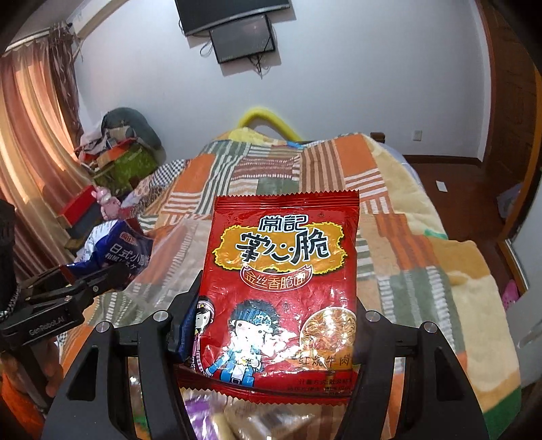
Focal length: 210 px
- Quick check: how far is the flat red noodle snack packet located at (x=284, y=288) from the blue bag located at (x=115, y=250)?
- About 5.5 inches.
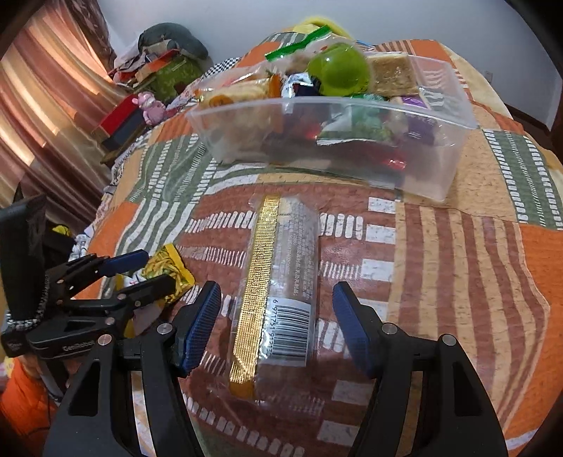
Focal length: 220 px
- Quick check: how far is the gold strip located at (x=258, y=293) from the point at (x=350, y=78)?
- About 6.4 inches.
